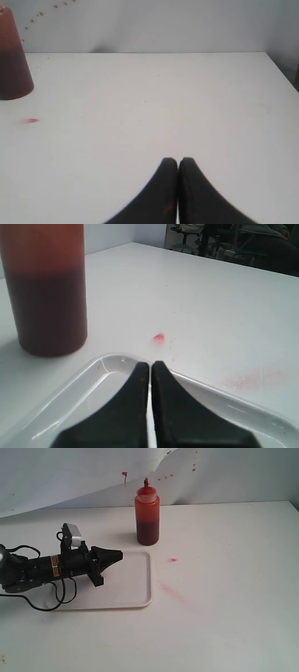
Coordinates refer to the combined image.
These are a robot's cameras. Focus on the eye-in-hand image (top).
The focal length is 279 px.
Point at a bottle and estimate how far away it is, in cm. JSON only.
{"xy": [9, 57], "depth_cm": 47.0}
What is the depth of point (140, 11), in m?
0.65
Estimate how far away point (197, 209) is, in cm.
7.6
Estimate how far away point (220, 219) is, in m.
0.07
